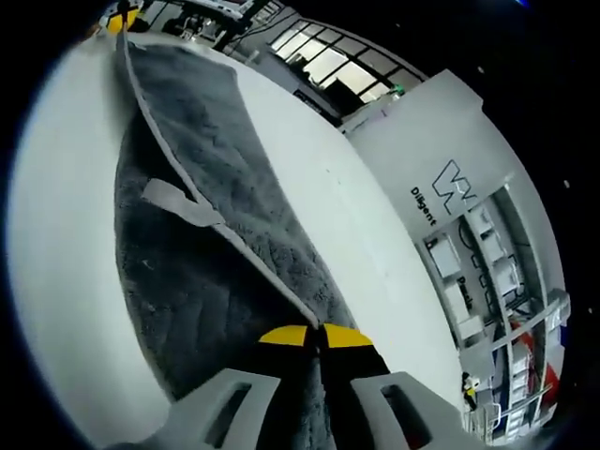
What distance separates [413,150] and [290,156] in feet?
8.195

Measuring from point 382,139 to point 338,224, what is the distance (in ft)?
8.367

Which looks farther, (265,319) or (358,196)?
(358,196)

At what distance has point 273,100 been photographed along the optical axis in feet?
1.297

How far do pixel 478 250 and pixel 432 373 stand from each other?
91.74 inches

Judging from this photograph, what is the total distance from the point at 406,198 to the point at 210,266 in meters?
2.610

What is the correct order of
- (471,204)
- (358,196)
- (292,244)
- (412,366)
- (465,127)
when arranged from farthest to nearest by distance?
(465,127)
(471,204)
(358,196)
(412,366)
(292,244)

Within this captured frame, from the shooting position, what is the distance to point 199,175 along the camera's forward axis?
0.388ft

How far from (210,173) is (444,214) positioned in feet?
8.496

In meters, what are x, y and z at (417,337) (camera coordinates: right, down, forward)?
(0.203, 0.197, 0.304)

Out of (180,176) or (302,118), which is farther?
(302,118)

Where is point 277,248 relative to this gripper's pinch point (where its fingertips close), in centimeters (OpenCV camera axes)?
(-3.5, -4.5, 1.4)

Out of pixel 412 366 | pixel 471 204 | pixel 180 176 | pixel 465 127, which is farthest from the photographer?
pixel 465 127

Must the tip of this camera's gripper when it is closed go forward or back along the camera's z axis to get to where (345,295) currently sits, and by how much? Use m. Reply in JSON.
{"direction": "forward", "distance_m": 0.066}

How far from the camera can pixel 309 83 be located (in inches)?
74.12

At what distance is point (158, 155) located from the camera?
0.091 metres

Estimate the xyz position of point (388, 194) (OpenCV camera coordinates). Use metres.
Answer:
(1.016, -0.520, 2.441)

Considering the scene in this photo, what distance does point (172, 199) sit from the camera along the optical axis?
0.091m

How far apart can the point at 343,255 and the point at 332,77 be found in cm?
457.7

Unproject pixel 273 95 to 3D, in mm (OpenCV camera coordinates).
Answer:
(-102, -374, 432)

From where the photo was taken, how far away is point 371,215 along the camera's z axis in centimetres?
44.7

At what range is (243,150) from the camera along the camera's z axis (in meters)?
0.174

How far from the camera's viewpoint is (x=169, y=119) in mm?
112

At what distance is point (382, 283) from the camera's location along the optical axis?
28.9 cm

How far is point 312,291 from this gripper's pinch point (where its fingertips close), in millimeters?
23

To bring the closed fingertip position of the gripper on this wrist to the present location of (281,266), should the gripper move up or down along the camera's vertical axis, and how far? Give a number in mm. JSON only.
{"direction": "up", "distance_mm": 33}

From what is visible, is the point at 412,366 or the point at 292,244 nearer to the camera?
the point at 292,244
